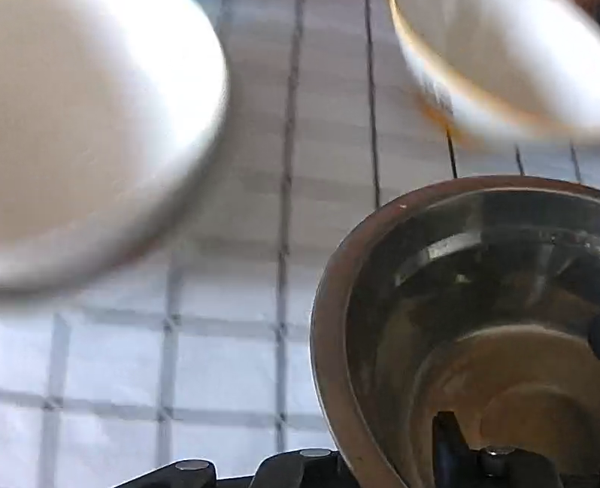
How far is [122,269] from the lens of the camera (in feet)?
0.676

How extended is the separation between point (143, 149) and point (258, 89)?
0.089 metres

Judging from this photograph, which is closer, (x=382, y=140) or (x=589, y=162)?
(x=382, y=140)

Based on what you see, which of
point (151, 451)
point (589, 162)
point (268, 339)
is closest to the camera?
point (151, 451)

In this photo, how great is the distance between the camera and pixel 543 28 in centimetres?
32.8

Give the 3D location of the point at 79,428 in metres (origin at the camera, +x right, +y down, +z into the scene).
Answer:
(-0.091, 0.071, 0.205)

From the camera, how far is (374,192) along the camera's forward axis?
0.295m

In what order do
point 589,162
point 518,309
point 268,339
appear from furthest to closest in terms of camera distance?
point 589,162, point 268,339, point 518,309

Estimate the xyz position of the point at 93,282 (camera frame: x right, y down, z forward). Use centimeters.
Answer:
(-7.8, 1.3, 20.1)

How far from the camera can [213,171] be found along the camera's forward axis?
0.236 metres

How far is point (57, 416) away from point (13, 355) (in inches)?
1.31

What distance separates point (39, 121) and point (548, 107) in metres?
0.296

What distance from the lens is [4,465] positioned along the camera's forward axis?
0.623ft

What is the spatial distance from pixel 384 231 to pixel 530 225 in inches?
2.21

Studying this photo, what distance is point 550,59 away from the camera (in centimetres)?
32.7

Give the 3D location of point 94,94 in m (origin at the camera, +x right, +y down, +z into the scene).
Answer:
(-0.108, -0.077, 0.270)

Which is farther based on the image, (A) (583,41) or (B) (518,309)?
(A) (583,41)

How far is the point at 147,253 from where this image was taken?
0.211 m

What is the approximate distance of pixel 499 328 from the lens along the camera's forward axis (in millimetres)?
175

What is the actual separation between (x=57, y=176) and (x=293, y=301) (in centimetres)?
12.9

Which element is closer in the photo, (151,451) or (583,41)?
(151,451)

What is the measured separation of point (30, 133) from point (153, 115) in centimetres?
6.9

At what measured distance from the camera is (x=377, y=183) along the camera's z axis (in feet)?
0.983
